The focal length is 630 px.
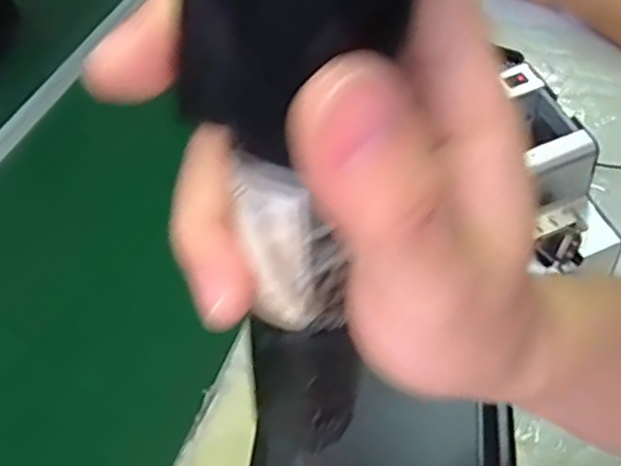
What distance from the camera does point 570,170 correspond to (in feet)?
1.689

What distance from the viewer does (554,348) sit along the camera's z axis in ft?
0.631

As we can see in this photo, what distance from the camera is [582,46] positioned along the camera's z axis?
2.593 ft

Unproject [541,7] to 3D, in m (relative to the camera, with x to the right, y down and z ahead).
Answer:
(0.314, -0.307, 0.811)

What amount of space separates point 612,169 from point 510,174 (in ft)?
1.891

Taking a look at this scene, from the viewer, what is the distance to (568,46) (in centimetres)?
80.9

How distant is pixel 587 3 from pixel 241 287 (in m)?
0.771

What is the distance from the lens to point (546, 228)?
505 millimetres

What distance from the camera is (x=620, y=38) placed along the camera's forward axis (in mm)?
751

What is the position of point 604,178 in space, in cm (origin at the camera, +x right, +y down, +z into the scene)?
(31.4, -5.8, 64.1)

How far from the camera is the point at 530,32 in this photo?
832 mm

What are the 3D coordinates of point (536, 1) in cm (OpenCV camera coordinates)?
(30.7, -31.4, 81.0)

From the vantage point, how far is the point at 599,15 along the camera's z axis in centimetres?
75.3

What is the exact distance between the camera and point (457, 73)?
132 mm
